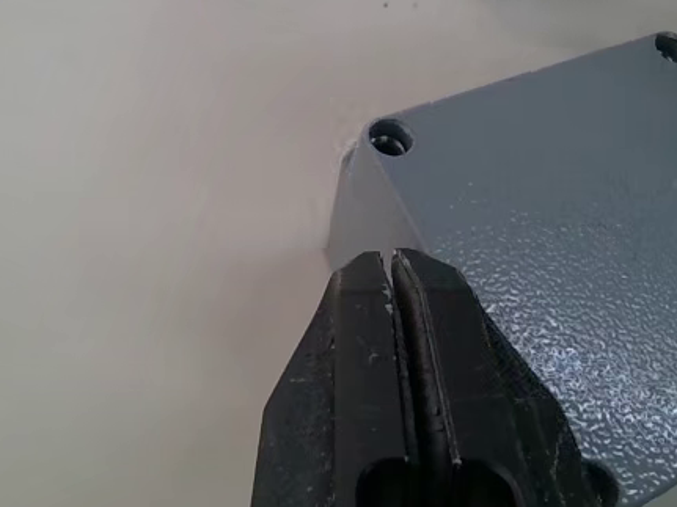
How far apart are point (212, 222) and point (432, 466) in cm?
10.2

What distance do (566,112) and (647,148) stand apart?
0.016 meters

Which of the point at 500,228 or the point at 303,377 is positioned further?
the point at 500,228

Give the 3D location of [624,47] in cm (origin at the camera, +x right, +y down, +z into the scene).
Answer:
(5.7, -4.1, 12.1)

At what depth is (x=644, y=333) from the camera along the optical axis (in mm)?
99

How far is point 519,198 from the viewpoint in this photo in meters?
0.105

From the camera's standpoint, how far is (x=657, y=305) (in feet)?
0.332

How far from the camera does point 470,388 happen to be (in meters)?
0.067

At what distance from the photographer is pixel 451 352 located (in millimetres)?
74

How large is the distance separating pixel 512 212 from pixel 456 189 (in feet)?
0.034

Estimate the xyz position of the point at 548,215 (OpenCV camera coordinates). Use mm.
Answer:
(36, -6, 104)

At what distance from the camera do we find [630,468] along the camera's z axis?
3.48 inches

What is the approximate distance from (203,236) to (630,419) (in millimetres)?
99

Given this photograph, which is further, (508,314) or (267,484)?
(508,314)

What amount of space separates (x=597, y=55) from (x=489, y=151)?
3.5cm

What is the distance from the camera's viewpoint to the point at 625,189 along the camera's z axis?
0.359 feet

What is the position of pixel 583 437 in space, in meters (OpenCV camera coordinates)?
(0.035, 0.026, 0.089)

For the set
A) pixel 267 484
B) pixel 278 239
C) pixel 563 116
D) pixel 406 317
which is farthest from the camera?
pixel 278 239

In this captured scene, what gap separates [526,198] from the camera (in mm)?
105

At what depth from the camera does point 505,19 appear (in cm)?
19.7

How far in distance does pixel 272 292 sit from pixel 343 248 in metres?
0.024

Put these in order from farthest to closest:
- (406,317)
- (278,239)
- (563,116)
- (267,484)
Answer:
(278,239), (563,116), (406,317), (267,484)
